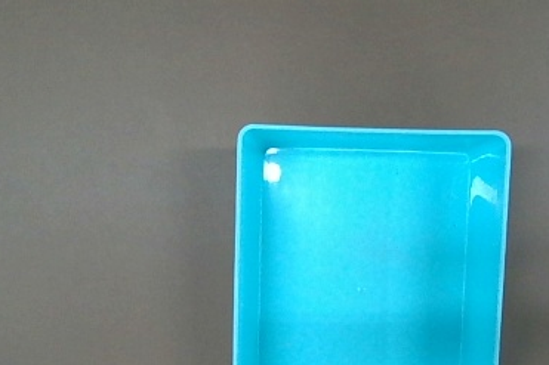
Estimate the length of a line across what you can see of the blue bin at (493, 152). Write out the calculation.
Actual span ≈ 24.6 cm
Edge pixels: (235, 298), (502, 306)
Span in pixels = √((502 − 235)² + (306 − 298)²) = 267 px
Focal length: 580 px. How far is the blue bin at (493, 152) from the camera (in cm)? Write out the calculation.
Distance from the camera = focal length × actual span ÷ span in pixels = 580 × 24.6 ÷ 267 = 53.4 cm
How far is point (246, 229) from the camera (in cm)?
54.8
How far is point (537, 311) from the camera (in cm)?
62.0
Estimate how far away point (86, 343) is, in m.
0.63
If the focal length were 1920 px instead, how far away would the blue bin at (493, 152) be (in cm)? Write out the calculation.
Distance from the camera = focal length × actual span ÷ span in pixels = 1920 × 24.6 ÷ 267 = 176.9 cm
